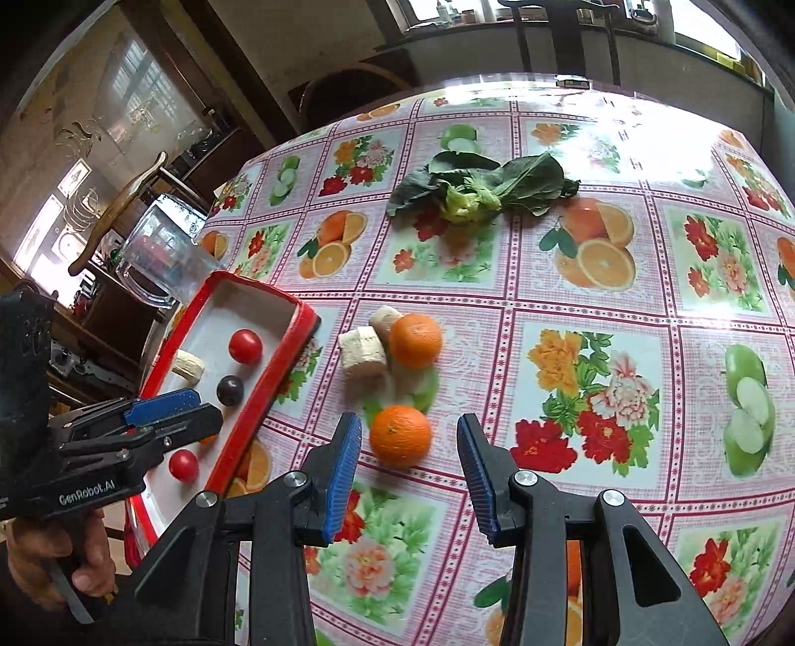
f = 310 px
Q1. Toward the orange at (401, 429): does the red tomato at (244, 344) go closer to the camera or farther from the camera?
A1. closer

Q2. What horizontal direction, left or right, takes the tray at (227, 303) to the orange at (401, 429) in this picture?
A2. right

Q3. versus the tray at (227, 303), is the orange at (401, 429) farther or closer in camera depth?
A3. closer

